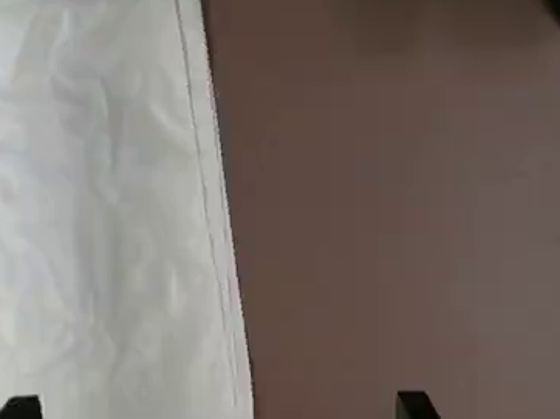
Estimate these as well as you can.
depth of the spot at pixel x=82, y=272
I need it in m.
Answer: 0.605 m.
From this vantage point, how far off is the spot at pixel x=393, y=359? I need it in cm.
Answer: 62.6 cm.
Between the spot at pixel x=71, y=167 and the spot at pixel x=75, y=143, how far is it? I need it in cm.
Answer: 2.5 cm.
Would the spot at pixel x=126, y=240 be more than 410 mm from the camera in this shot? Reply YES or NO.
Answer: YES.
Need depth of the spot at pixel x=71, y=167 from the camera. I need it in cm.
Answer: 58.5 cm.
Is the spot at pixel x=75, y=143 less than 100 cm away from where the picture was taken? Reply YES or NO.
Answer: YES.
